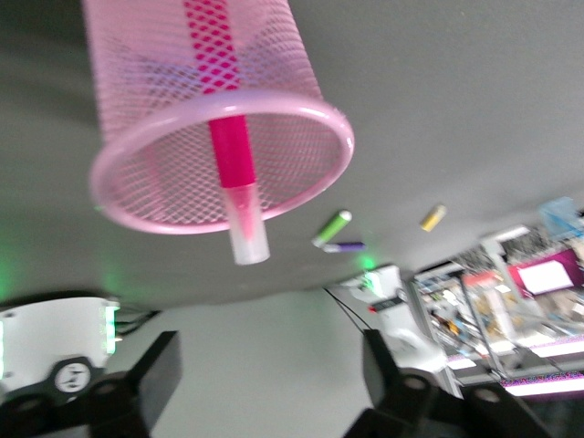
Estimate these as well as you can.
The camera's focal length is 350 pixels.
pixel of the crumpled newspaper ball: no crumpled newspaper ball in view
the spot at (130, 244) depth: 0.401 metres
pink marker position in the image: (228, 155)
